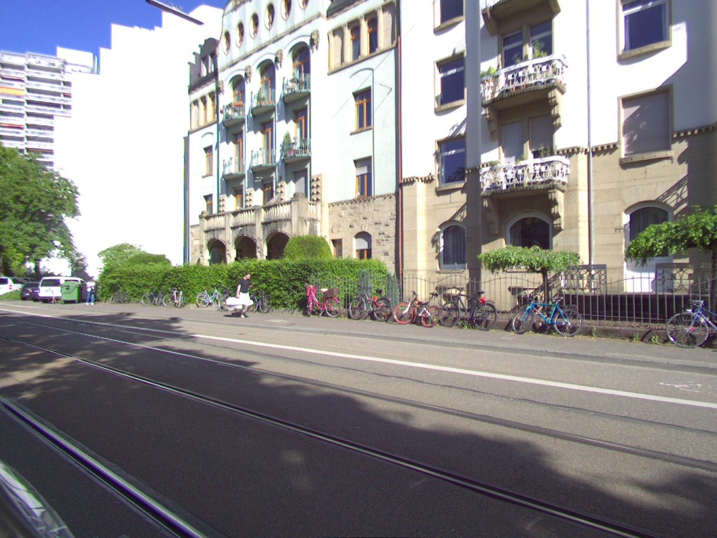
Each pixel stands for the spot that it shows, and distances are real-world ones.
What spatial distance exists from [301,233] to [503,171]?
10.7m

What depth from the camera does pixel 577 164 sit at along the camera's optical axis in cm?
1544

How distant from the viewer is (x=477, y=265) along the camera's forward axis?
60.4 ft

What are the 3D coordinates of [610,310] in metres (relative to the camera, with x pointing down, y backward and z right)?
(1.10, -11.82, 6.79)

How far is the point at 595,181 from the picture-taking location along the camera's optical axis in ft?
50.5

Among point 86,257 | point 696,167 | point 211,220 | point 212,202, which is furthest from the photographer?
point 86,257

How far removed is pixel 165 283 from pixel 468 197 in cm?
1588

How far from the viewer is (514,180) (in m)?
15.8

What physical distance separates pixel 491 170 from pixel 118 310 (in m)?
19.2

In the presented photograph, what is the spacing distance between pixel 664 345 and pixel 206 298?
19.4 meters

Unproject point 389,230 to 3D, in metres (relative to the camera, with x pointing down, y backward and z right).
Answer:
(-1.79, -21.37, 1.51)

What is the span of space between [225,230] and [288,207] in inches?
172

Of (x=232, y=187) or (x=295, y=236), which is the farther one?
(x=232, y=187)

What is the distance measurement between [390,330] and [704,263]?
8.39 m

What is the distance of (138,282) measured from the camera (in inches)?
1011

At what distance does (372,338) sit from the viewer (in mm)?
11110

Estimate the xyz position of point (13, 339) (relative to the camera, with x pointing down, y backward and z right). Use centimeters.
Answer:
(179, -1208, -902)

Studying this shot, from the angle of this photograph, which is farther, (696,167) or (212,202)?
(212,202)

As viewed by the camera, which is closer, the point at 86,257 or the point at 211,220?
the point at 211,220

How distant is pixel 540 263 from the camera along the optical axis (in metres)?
12.2

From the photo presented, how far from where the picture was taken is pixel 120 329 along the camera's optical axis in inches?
569

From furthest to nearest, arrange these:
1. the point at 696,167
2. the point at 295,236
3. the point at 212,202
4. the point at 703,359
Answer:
the point at 212,202
the point at 295,236
the point at 696,167
the point at 703,359

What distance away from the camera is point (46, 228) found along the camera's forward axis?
135 feet
